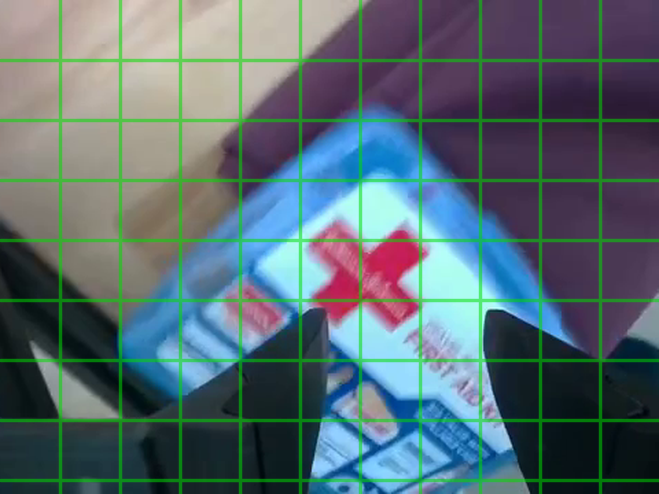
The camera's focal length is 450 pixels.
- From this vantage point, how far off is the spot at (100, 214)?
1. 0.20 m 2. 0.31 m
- 1
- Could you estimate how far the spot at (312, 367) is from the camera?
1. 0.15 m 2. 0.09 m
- 2
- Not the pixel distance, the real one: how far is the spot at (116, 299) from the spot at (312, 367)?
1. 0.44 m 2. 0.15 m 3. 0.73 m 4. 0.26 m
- 2
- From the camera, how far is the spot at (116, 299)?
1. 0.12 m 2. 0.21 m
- 2
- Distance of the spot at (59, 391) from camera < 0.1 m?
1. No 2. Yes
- 1
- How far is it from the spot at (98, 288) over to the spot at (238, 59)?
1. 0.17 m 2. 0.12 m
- 2
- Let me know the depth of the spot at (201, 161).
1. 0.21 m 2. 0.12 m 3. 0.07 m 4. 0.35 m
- 1
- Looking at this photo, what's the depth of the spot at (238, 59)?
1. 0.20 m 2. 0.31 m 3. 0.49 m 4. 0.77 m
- 1
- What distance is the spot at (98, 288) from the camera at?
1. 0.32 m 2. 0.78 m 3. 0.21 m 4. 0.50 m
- 3
